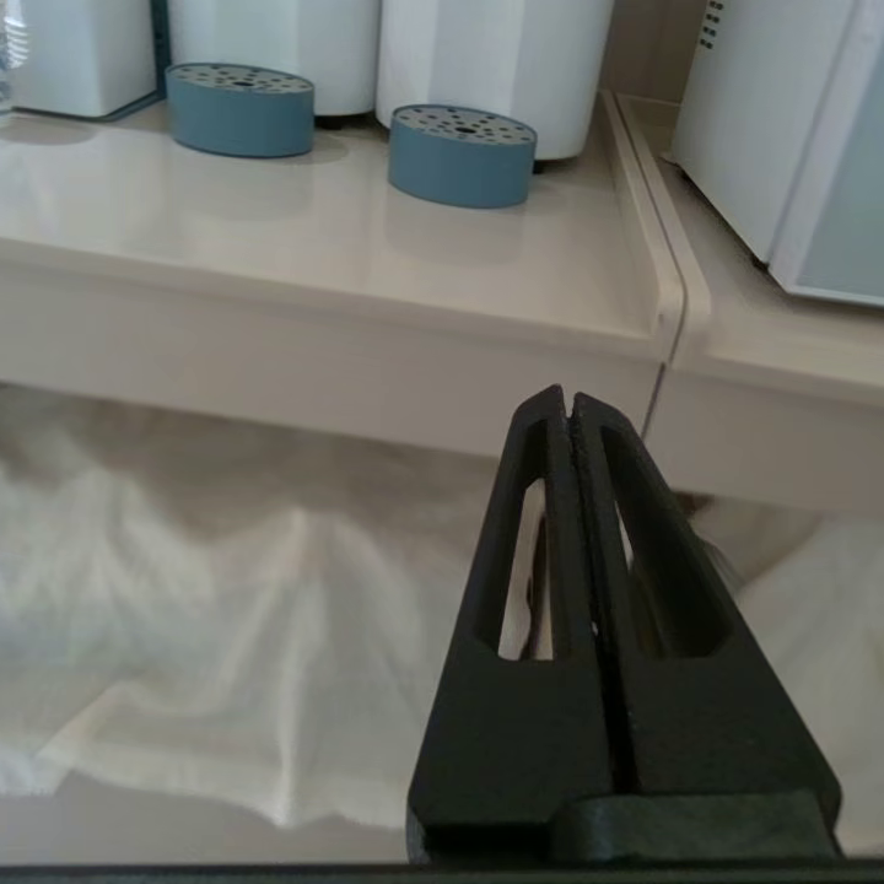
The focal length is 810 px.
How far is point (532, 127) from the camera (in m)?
0.711
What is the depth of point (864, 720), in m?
0.763
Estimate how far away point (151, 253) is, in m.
0.475
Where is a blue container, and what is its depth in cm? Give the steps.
Pixel: (463, 151)
Edges: (390, 146), (531, 166)
Apparent size = √((531 - 390)² + (166 - 146)²) = 142 px
Actual size ≈ 11.2 cm
Depth = focal length · actual size / apparent size = 810 · 11.2 / 142 = 63.9 cm
